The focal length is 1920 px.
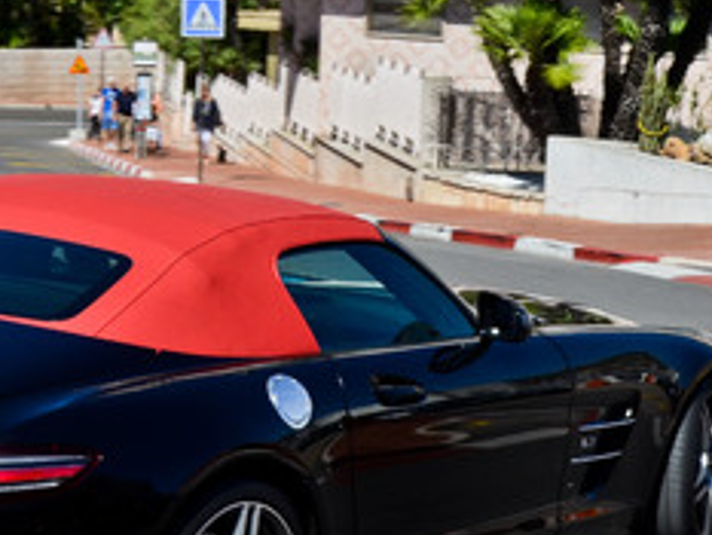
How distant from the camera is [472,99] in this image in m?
31.5

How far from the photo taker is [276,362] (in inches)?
215

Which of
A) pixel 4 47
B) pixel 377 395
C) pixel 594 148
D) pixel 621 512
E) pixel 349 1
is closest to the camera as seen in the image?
pixel 377 395

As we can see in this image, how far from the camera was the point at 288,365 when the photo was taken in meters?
5.47

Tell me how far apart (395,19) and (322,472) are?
109 feet

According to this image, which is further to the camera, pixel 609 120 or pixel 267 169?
pixel 267 169

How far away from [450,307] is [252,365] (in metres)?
1.21

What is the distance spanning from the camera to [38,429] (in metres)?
4.64

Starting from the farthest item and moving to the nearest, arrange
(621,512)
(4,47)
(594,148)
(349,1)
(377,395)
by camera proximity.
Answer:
(4,47) → (349,1) → (594,148) → (621,512) → (377,395)

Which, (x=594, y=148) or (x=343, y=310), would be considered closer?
(x=343, y=310)

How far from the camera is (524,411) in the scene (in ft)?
20.7

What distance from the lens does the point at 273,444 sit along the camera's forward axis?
5180mm

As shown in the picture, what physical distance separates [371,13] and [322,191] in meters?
8.90

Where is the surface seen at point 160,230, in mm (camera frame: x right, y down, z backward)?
(-587, -110, -5740)

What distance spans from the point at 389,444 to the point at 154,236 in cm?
93

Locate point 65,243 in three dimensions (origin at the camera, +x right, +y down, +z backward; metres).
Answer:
(-0.87, -0.07, -5.72)

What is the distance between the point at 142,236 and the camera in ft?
18.6

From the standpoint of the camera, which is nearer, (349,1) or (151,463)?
(151,463)

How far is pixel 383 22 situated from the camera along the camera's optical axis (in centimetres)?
3833

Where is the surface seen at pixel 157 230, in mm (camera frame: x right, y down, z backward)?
(-597, -110, -5739)

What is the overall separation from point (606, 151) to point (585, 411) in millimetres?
20030

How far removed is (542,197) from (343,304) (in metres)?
21.9

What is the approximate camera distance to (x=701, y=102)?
36049 millimetres
